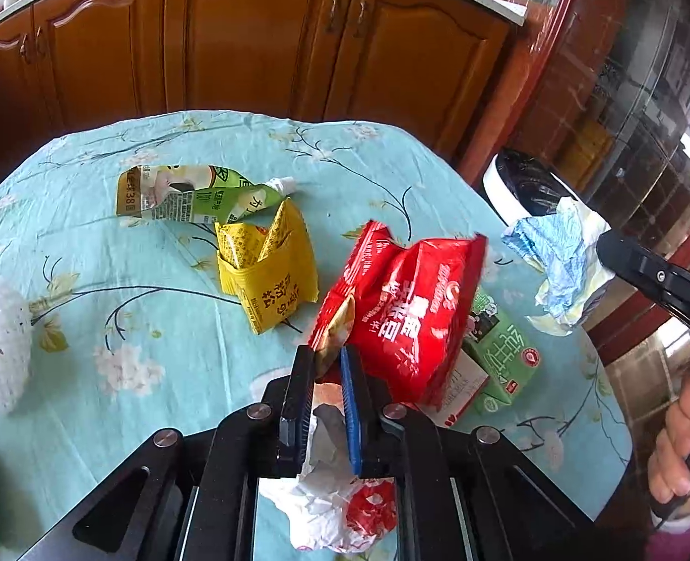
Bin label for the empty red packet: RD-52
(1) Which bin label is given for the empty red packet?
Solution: The empty red packet's bin label is RD-52.
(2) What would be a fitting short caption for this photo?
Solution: Grippers clearing wrappers from a table
(3) So which is further, the crumpled blue-and-white paper wad @ (561,262) or the floral turquoise tablecloth @ (179,297)? Answer in a sentence.
Solution: Of the pair the crumpled blue-and-white paper wad @ (561,262) and the floral turquoise tablecloth @ (179,297), the one farther out is the floral turquoise tablecloth.
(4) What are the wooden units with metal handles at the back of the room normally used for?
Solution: Storing household items
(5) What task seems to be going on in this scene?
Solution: Used packaging and crumpled waste are being picked up from the table.
(6) Work out which of the flattened green-and-white drink pouch @ (174,193) and the spot at pixel (454,276) is closer to the camera. Answer in a sentence.
Solution: Of the two, the flattened green-and-white drink pouch @ (174,193) and the spot at pixel (454,276), the one nearest the camera is the spot at pixel (454,276).
(7) What's the distance from my viewpoint to the green-and-white milk carton @ (502,362), in centimeters? Use a full sentence.
Solution: The distance between the camera and the green-and-white milk carton @ (502,362) comes out to 16.2 centimeters.
(8) Need depth of the red crisp packet @ (402,308) from the camera. Answer in centimeters. Answer in a sentence.
Solution: In camera coordinates, the red crisp packet @ (402,308) has a depth of 12.7 centimeters.
